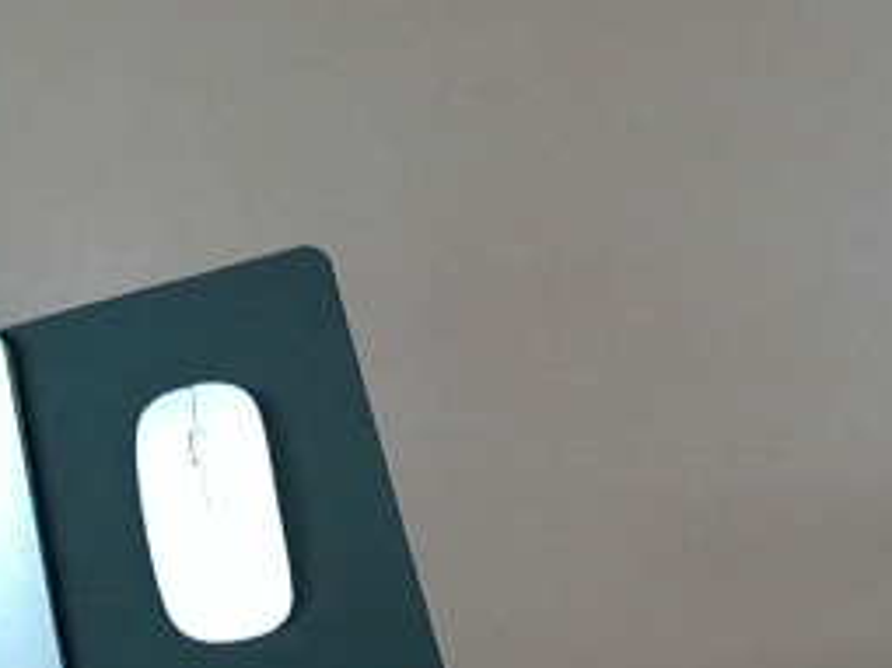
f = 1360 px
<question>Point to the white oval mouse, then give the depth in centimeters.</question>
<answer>(215, 512), 58.8 centimetres</answer>
